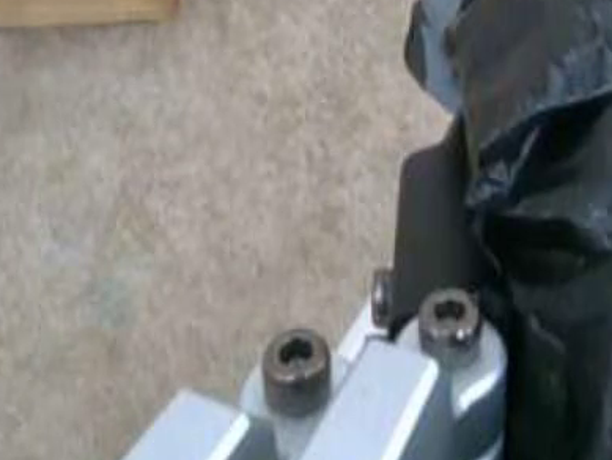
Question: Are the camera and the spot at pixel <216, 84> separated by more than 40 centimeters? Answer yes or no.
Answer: Yes.

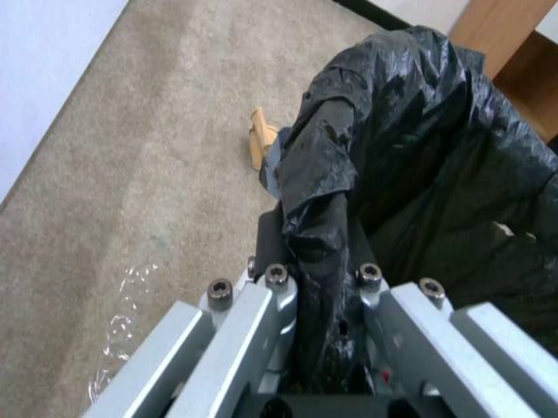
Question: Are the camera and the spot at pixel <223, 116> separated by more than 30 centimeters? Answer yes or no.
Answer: Yes.

